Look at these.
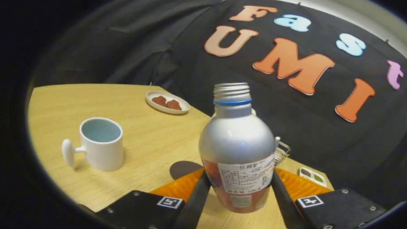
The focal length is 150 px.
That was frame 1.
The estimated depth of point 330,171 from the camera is 0.55 metres.
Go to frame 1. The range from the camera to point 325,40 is 0.49 metres.
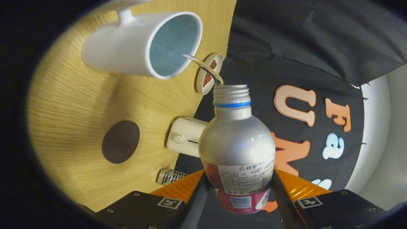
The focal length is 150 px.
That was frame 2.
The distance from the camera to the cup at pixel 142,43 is 0.07 metres.
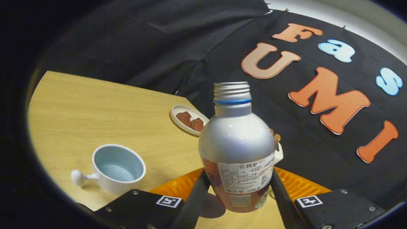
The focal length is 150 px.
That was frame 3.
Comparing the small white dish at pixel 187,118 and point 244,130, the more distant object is the small white dish at pixel 187,118.
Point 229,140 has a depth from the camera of 0.09 metres.
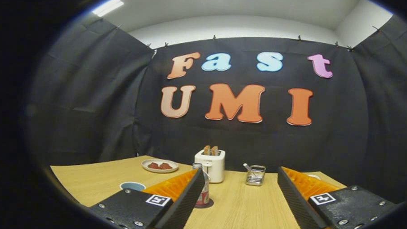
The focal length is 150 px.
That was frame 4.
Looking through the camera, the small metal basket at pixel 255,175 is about 0.56 metres away.
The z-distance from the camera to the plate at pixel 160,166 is 0.75 metres.
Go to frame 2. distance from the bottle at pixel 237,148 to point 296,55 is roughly 0.94 metres
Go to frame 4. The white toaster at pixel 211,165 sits 0.58 metres from the camera.
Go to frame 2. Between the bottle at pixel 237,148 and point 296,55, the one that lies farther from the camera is point 296,55.
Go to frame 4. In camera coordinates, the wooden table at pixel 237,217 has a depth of 0.33 metres.
